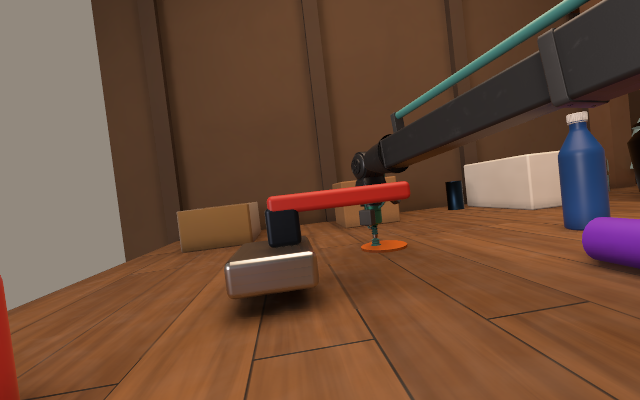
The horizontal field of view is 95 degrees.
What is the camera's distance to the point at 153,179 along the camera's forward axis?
54.96 inches

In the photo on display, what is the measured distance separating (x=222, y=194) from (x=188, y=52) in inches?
27.29

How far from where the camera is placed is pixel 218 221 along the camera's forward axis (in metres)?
0.996

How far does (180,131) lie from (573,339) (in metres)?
1.519

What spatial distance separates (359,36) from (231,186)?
3.257 feet

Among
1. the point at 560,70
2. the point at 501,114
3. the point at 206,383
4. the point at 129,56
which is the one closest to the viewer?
the point at 206,383

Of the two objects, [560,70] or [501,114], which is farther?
[501,114]

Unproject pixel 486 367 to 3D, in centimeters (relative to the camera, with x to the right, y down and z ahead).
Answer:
(13.0, 13.1, 23.1)

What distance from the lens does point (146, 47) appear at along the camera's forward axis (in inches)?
53.03

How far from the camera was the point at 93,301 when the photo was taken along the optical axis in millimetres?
539

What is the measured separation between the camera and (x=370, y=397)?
0.213 meters

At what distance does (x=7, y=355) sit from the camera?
0.229 metres

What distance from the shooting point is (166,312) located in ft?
1.436

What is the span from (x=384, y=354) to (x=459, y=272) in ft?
0.852

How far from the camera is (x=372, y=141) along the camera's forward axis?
4.967ft

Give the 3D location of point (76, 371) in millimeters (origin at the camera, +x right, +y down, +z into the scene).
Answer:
(-245, 172, 297)

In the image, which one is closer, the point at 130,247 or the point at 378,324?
the point at 378,324

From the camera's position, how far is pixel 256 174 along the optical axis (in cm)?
145.0

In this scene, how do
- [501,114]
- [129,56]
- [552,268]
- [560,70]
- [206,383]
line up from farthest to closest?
[129,56], [552,268], [501,114], [560,70], [206,383]

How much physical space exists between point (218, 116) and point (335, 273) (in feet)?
3.800

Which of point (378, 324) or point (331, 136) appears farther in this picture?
point (331, 136)

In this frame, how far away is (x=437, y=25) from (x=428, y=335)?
171.2cm

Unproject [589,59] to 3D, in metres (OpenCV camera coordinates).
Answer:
(0.252, -0.132, 0.277)
